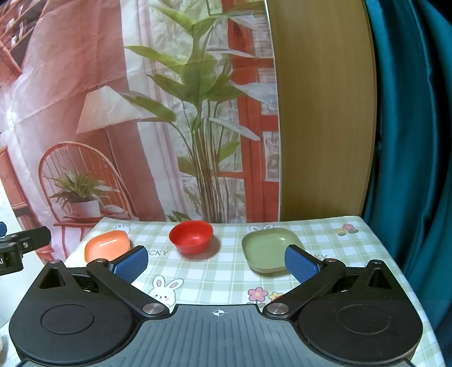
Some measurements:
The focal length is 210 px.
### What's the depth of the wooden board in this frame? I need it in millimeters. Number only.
418

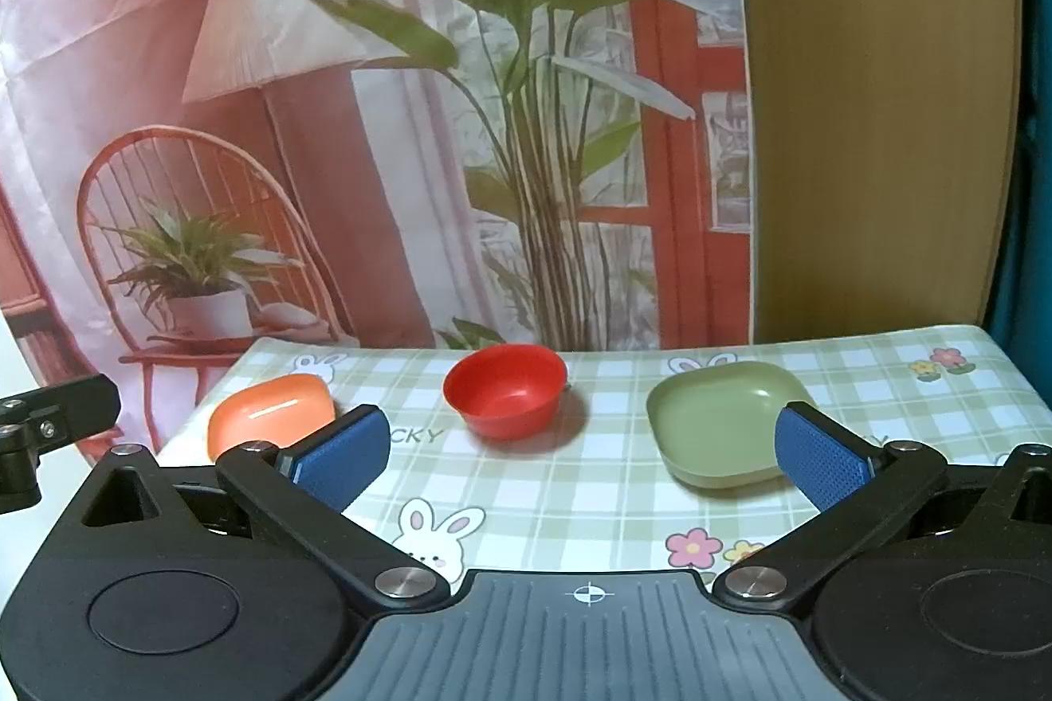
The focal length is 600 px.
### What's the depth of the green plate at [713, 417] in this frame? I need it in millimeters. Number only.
547

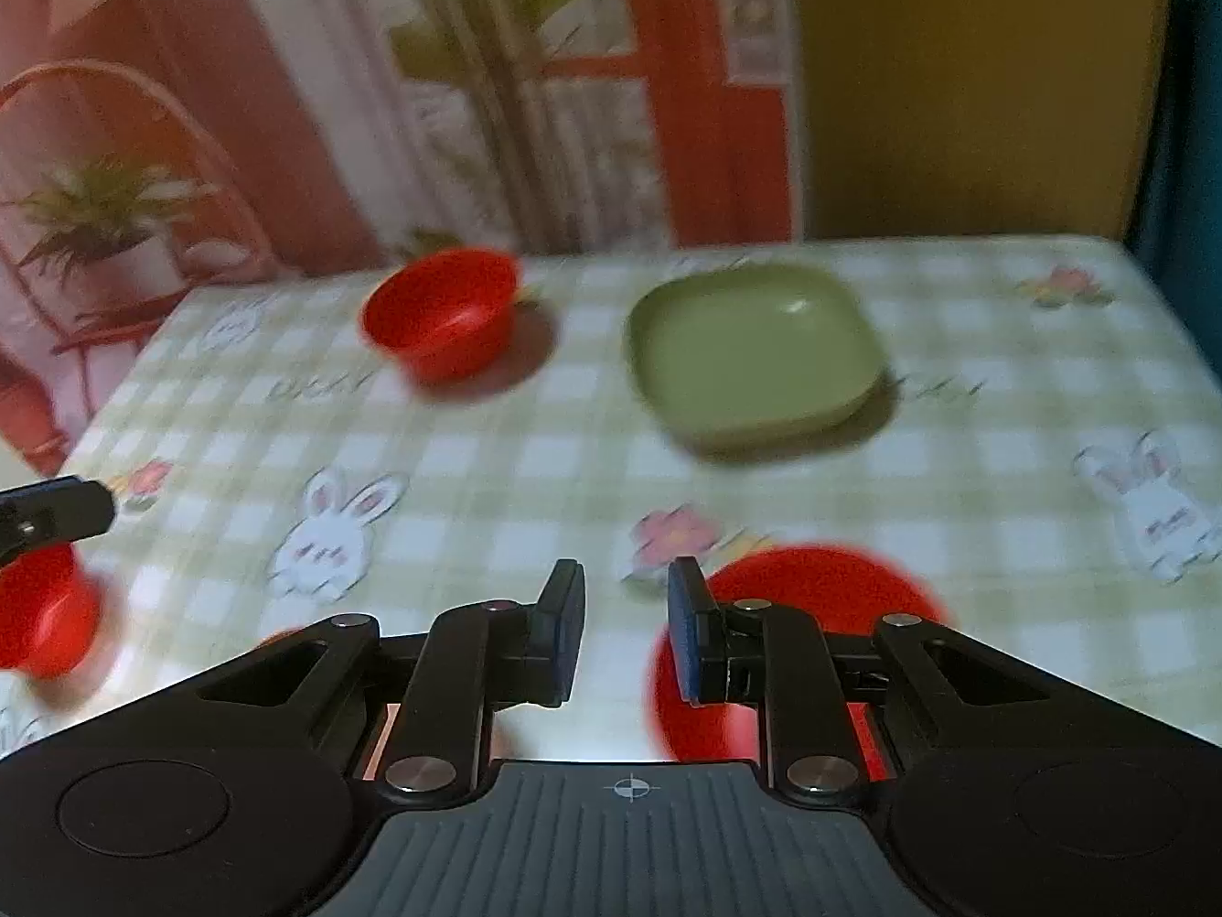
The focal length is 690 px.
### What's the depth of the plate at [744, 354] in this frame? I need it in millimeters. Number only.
440

